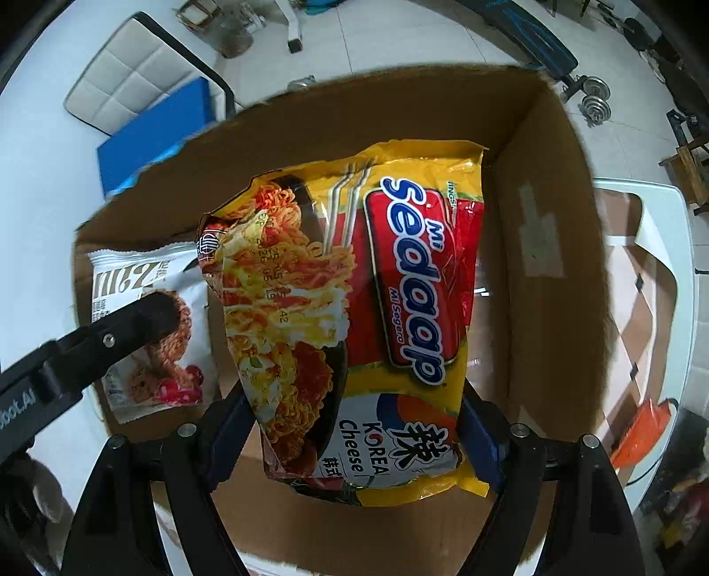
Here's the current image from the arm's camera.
Seen from the camera, the spot at pixel (354, 107) lies at a depth of 9.4 cm.
The distance from the camera to the spot at pixel (416, 136) is 12.0 cm.
Depth-wise, of the spot at pixel (527, 114) and the spot at pixel (211, 172), the nearer is the spot at pixel (527, 114).
The camera sees the spot at pixel (461, 312) at a depth of 9.0 cm.
